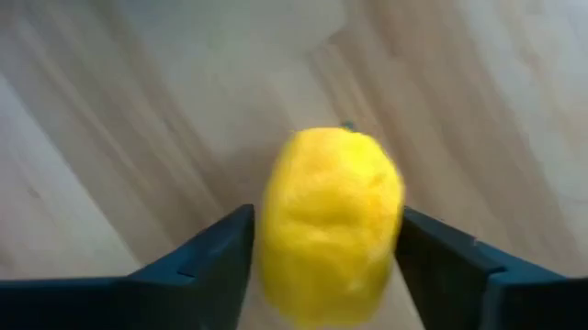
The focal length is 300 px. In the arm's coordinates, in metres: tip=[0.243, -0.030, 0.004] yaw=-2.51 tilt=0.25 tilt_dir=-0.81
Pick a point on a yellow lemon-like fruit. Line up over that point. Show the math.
Yellow lemon-like fruit: at (331, 239)
Where the gripper would land: (328, 216)
Error right in the picture ≈ -0.001 m
Error up in the picture ≈ 0.001 m
Picture right, in the arm's axes = (cos(yaw), sin(yaw)) = (cos(-2.51), sin(-2.51)) = (-0.807, -0.590)
Picture up, in the arm's axes = (-sin(yaw), cos(yaw)) = (0.590, -0.807)
Move = error right × picture right + error up × picture up = -0.001 × (-0.807, -0.590) + 0.001 × (0.590, -0.807) = (0.001, 0.000) m
Target = tip + move = (0.243, -0.030) + (0.001, 0.000) = (0.244, -0.030) m
Length of the move = √(0.001² + 0.000²) = 0.001 m
Lined up before the move (within 0.02 m)? 0.001 < 0.02, so yes
